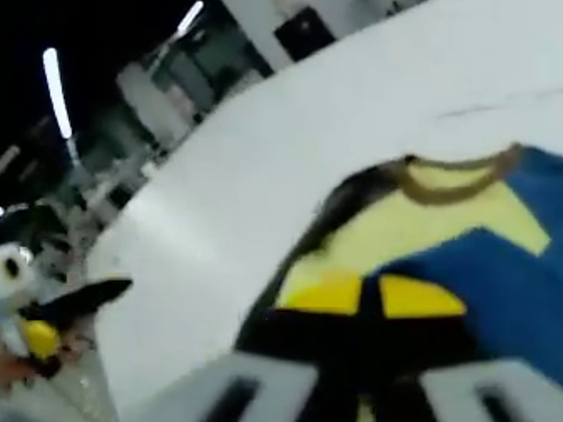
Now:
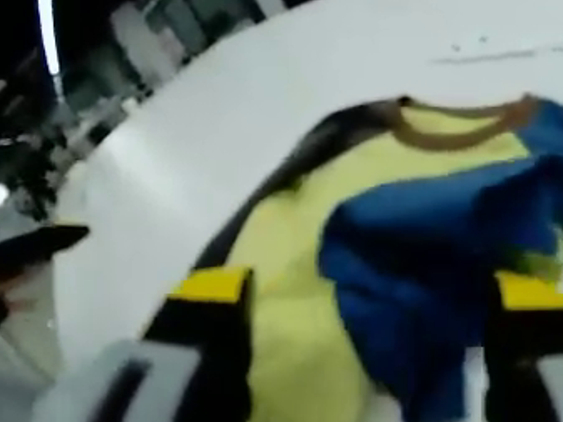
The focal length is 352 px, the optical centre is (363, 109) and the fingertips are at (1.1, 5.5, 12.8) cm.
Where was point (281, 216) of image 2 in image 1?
[317, 273]
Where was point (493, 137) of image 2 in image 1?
[488, 186]
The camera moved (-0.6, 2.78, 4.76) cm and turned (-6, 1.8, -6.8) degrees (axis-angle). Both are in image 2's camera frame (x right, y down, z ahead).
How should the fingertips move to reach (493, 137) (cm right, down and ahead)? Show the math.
Same point in image 1: (488, 186)
Lens distortion: small
With the camera's turn undone = (488, 186) rotated by (6, -1.8, 6.8) degrees = (466, 161)
Shift in x = 466 - 493 = -27 px
Pixels from centre = 466 - 363 = 103 px
Depth = (focal length × move right - pixels from centre × move ahead) / shift = (352 × (-0.6) - 103 × 4.76) / (-27) = (-211.2 - 490.28) / (-27) = -701.48 / (-27) = 26.0 cm
Right of the camera ≈ 10.1 cm
Down from the camera ≈ 2.2 cm
Offset = (right, down, depth) - fingertips = (10.1, 2.2, 26.0) - (1.1, 5.5, 12.8) = (9.0, -3.3, 13.2) cm
Between the fingers? no
